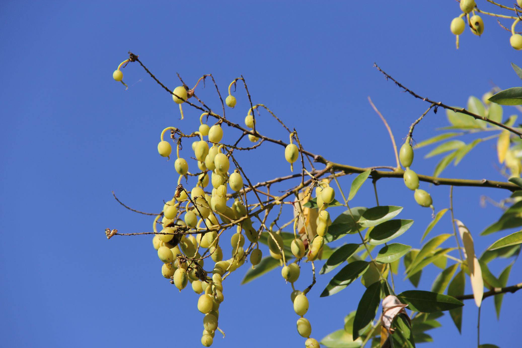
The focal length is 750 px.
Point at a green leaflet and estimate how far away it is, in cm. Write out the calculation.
Pixel: (428, 301)
Edge pixels: (397, 297), (463, 304)
Apparent size = sqrt((463 - 397)**2 + (304 - 297)**2) = 66 px
Actual size ~ 4.1 cm
Depth = focal length * actual size / apparent size = 750 * 4.1 / 66 = 46.6 cm
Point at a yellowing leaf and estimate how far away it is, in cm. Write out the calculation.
Pixel: (502, 145)
Edge pixels: (500, 162), (506, 129)
Apparent size = sqrt((506 - 500)**2 + (162 - 129)**2) = 34 px
Actual size ~ 3.0 cm
Depth = focal length * actual size / apparent size = 750 * 3.0 / 34 = 66.2 cm
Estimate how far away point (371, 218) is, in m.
0.48
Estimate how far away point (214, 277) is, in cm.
43.5
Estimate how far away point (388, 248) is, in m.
0.48
